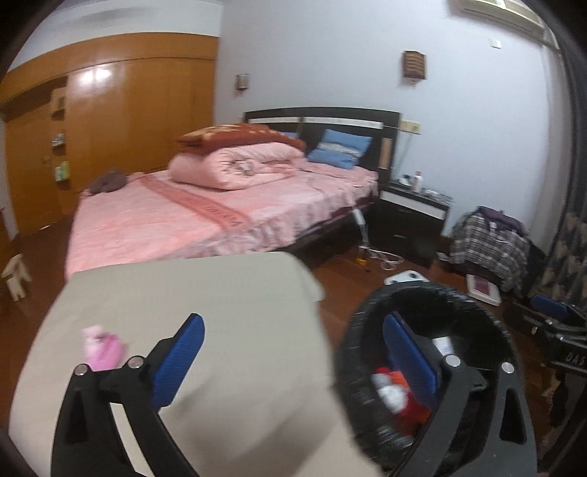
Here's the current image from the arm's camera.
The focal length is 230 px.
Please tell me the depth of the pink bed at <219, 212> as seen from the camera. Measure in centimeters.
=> Approx. 85.1 cm.
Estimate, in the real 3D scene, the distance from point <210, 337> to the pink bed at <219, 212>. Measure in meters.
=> Approx. 0.648 m.
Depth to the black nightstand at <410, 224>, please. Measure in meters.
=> Approx. 1.326 m.
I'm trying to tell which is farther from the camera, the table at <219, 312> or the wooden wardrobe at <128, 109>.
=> The wooden wardrobe.
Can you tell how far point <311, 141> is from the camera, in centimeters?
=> Approx. 193.3 cm.
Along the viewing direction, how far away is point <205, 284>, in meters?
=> Approx. 0.388 m.
